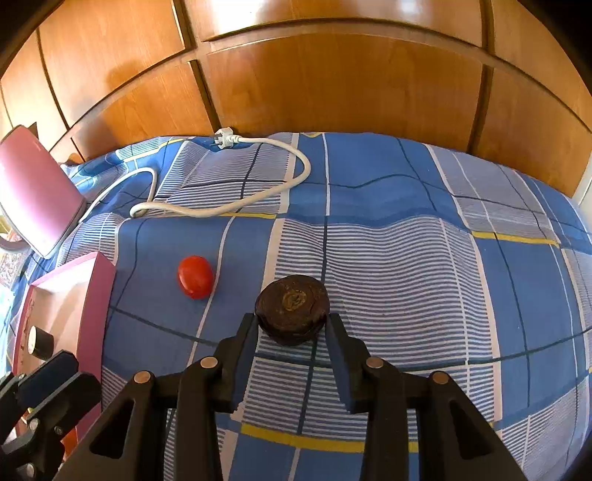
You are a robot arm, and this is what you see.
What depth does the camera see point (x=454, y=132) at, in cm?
22.0 cm.

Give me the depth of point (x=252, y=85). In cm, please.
22.9 cm.

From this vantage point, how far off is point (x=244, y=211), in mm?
185 mm.

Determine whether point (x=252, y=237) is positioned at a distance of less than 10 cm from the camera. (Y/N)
N.

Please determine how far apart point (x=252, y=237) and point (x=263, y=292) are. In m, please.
0.059 m.

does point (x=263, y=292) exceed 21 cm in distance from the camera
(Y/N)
N.

